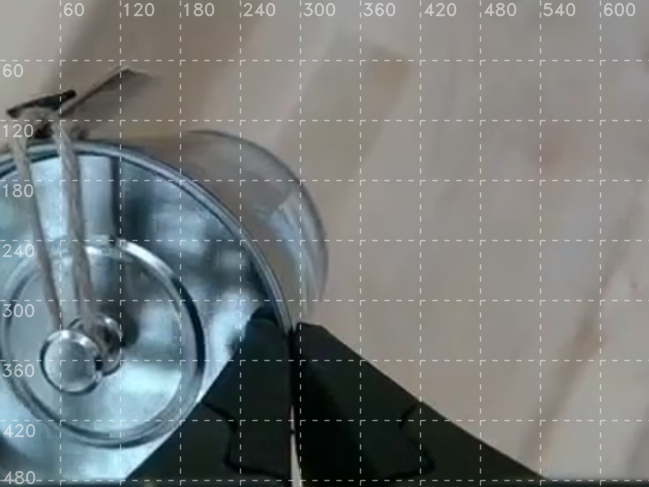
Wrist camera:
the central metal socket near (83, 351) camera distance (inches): 4
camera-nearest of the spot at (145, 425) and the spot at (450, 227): spot at (145, 425)
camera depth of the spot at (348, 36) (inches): 15
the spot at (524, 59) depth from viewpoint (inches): 15
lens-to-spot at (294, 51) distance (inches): 15
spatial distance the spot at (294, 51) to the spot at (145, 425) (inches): 12
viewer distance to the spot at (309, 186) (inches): 14
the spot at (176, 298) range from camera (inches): 4
